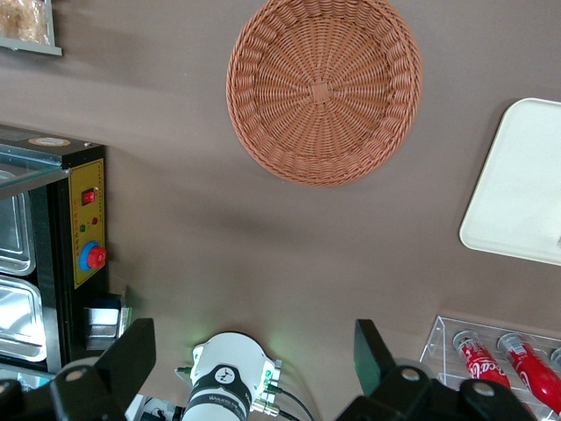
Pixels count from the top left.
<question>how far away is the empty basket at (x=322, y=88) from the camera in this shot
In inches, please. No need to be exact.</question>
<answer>I'd say 22 in.</answer>
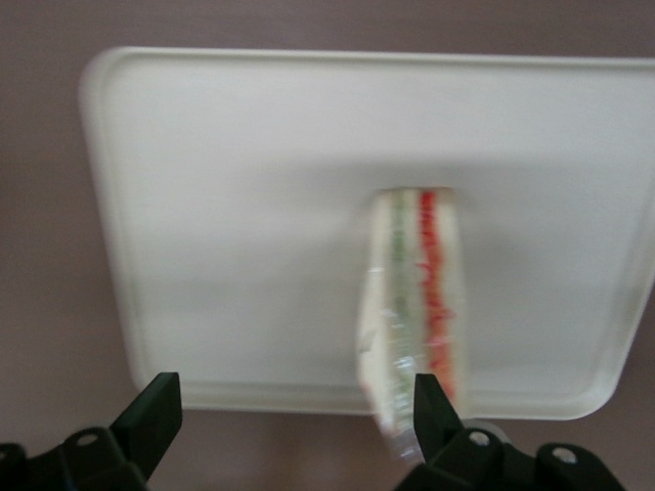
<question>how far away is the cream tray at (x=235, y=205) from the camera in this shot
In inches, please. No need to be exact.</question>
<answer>I'd say 11 in.</answer>
